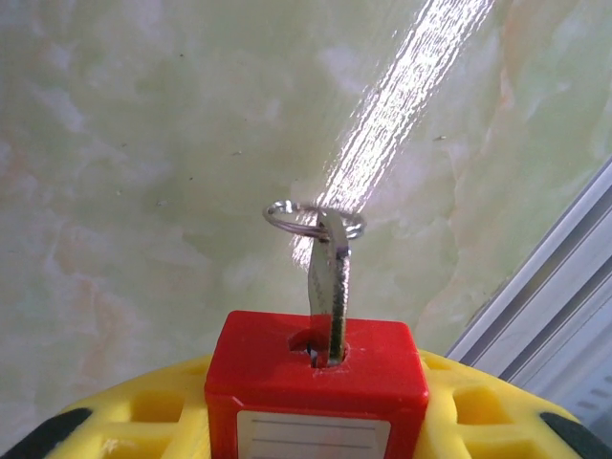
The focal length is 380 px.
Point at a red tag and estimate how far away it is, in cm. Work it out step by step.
Pixel: (315, 382)
Edge pixels: (206, 384), (426, 384)
Apparent span = 426 - 206 = 220 px
Actual span ≈ 3.8 cm
Distance = focal length × actual span / apparent span = 380 × 3.8 / 220 = 6.6 cm
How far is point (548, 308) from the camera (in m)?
0.179
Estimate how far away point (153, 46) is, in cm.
10.7
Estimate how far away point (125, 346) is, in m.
0.153
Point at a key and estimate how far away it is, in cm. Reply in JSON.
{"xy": [332, 287], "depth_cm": 6.3}
